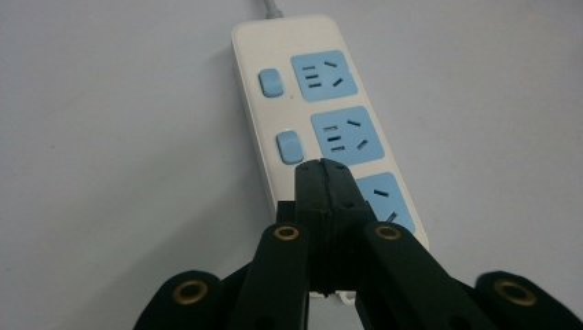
* **viewer distance to the surface at (37,161):** 17.2 cm
* **sensor-to-strip near (323,90) distance:** 17.8 cm
* **the surface at (355,26) to the surface at (278,248) straight line:** 22.2 cm
* **farther item, the surface at (297,157) vs the surface at (355,26):** the surface at (355,26)
* **the surface at (120,305) depth (from camera):** 15.2 cm
